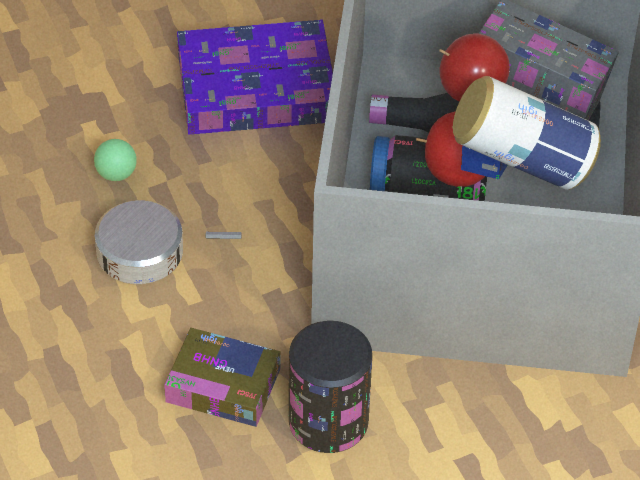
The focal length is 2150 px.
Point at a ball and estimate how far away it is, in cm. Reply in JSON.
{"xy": [115, 160], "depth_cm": 214.2}
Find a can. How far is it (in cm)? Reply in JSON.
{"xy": [526, 133], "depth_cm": 191.6}
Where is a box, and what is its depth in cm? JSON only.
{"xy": [551, 59], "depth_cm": 209.3}
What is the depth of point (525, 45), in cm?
209.9
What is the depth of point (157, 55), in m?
2.289
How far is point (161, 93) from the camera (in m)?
2.254
